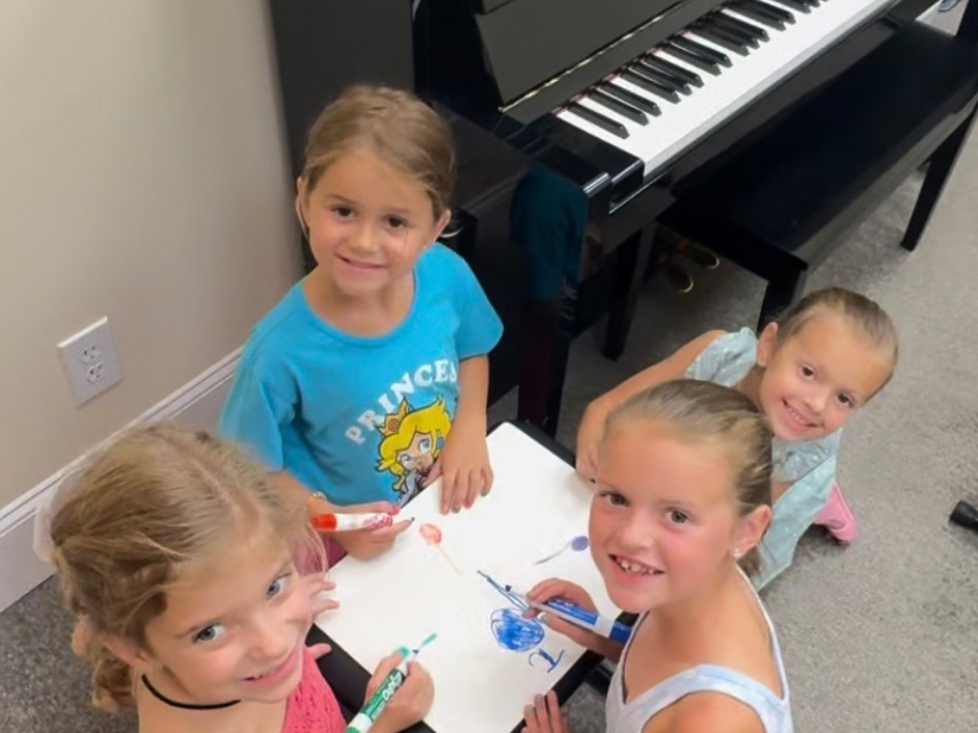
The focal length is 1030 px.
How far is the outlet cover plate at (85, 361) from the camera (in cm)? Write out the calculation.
Opposite edges: (81, 329), (103, 393)
True size ≈ 10.4 cm
Size in the image = √((103 − 81)² + (393 − 329)²) = 68 px
Depth = focal length × true size ÷ size in the image = 1030 × 10.4 ÷ 68 = 157.5 cm
